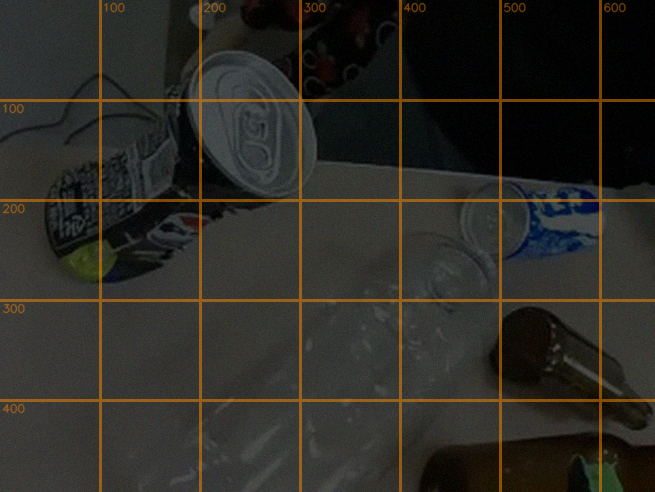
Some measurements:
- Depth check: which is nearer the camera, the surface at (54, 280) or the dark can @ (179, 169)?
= dark can @ (179, 169)
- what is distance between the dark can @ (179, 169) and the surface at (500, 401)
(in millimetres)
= 328
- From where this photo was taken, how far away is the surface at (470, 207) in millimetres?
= 514
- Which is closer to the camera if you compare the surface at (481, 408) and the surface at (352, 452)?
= surface at (352, 452)
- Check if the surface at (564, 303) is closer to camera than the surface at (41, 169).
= no
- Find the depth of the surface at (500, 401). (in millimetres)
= 500
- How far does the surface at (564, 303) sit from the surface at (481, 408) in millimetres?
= 152
